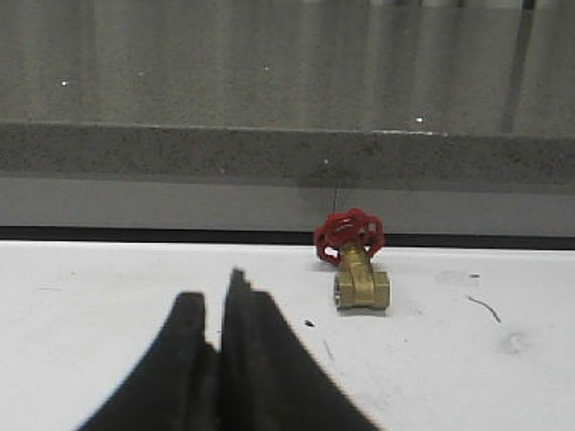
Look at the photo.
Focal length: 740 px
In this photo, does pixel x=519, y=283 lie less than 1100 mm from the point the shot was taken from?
Yes.
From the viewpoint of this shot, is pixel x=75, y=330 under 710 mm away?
Yes.
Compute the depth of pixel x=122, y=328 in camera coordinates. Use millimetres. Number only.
468
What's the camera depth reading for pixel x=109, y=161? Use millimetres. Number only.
554
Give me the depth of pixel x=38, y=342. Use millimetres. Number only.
447
